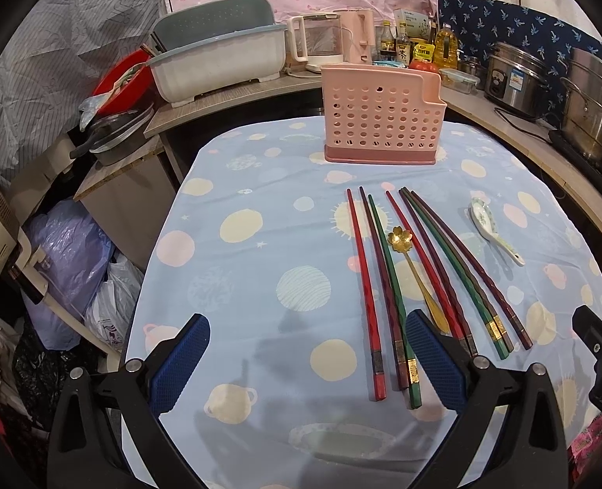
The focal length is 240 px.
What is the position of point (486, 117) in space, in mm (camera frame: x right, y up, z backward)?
(494, 341, -432)

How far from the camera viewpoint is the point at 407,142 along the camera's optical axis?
31.1 cm

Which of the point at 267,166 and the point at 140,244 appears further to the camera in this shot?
the point at 140,244

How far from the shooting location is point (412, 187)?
29.5cm

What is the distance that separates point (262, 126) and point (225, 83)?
24.0cm

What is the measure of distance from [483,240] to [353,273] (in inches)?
6.68

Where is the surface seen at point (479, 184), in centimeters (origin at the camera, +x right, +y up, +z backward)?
(27.7, 9.4, -29.1)

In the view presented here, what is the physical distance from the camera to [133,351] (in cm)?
16.7

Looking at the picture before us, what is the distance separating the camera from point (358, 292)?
0.204 m

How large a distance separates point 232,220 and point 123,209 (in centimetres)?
59.2

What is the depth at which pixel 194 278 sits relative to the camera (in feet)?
0.751

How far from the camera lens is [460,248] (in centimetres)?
22.0

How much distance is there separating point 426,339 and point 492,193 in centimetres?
32.7

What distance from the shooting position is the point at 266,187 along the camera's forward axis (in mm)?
317

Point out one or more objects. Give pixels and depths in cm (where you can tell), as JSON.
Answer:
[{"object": "blue patterned tablecloth", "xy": [246, 285], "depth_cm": 22.0}, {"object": "glass jug", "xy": [318, 40]}, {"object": "gold flower-headed spoon", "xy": [412, 268], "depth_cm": 21.4}, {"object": "dish tub", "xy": [219, 70], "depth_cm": 50.0}, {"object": "pink perforated utensil holder", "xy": [381, 113], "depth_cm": 28.1}, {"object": "white ceramic spoon", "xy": [491, 227], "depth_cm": 23.2}]

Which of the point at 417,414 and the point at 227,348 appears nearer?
the point at 417,414

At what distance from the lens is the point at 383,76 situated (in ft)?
0.782

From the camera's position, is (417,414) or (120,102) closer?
(417,414)
